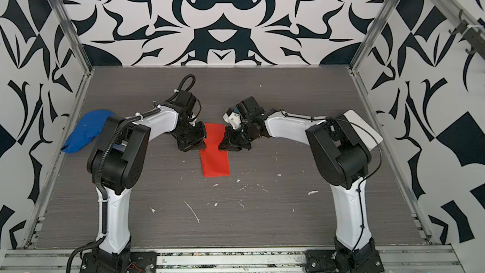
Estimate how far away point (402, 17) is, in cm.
100.4
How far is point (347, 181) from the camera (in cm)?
56.4
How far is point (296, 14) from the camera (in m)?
1.101
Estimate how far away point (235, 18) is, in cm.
111.1
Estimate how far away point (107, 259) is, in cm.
64.4
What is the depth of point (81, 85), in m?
1.254
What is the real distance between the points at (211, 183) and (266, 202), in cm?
18.2
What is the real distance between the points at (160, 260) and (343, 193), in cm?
51.3
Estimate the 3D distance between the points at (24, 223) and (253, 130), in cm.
74.9
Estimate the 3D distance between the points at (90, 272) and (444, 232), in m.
0.998
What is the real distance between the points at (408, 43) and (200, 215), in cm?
90.3
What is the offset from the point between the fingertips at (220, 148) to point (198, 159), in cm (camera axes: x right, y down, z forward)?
-7.6, 3.4, -3.3
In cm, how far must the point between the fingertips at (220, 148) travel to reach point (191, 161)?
11.1
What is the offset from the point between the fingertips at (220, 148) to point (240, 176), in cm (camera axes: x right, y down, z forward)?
6.3, 8.1, -6.8
